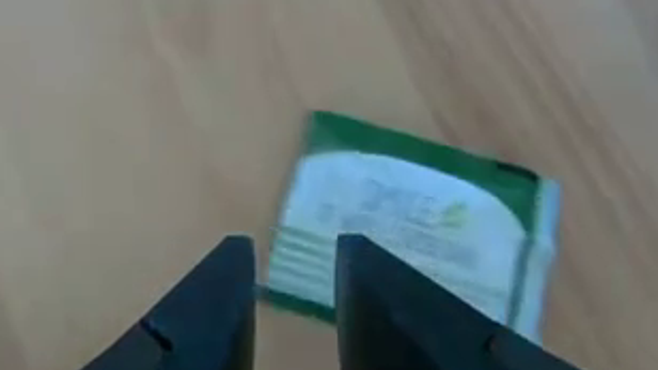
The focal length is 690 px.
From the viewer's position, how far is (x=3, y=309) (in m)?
0.13

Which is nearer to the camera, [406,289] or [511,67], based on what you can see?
[406,289]

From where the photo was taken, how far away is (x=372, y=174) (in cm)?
14.6

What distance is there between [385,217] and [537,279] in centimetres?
3.2

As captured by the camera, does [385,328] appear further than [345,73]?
No

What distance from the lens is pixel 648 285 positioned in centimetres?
15.3

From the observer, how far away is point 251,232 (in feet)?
0.46

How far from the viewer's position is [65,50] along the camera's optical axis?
0.458ft

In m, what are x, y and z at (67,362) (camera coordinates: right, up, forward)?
(-0.052, -0.035, 0.133)

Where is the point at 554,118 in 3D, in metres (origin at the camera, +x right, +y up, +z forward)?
(0.046, 0.014, 0.155)

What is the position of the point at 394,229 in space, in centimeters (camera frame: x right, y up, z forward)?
(1.2, -0.9, 14.5)

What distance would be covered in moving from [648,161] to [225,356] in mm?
119

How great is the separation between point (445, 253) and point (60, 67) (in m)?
0.09

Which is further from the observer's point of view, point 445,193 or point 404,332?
point 445,193

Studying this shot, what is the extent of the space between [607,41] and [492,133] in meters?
0.03

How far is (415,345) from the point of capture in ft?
0.23

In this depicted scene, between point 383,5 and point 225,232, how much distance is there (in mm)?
59

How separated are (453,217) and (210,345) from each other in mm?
88

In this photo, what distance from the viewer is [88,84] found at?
14.0 cm

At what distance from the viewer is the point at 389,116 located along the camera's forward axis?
0.15 m

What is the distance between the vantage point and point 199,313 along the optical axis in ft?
0.25
